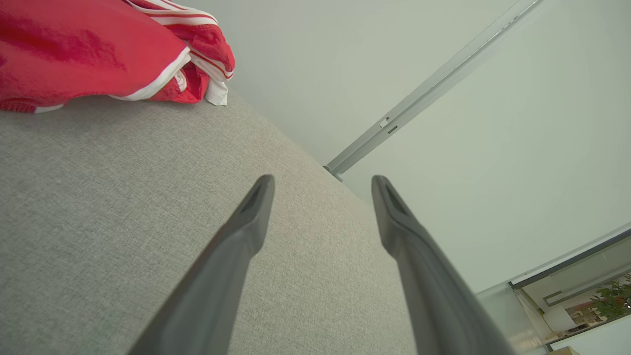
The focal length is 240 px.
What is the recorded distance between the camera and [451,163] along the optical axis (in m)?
0.81

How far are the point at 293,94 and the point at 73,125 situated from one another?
53.4 centimetres

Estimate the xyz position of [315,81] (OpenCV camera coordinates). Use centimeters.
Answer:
(0.2, -24.1, 65.5)

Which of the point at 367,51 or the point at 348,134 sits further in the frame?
the point at 348,134

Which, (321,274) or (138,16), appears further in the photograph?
(321,274)

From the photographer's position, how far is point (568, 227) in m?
0.96

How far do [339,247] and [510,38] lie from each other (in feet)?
2.30

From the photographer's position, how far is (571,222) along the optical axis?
942mm

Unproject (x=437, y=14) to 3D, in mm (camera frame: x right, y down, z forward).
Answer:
(297, -380, 572)

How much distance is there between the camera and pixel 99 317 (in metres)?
0.13

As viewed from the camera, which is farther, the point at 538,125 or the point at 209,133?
the point at 538,125

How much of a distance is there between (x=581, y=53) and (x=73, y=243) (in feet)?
3.39

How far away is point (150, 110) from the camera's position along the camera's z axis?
9.93 inches

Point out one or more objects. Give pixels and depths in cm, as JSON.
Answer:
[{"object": "garment", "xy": [93, 53], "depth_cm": 17.0}]

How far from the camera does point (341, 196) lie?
48.4cm

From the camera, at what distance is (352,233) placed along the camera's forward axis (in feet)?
1.40

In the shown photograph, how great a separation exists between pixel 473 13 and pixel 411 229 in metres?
0.72

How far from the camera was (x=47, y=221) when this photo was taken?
5.61 inches
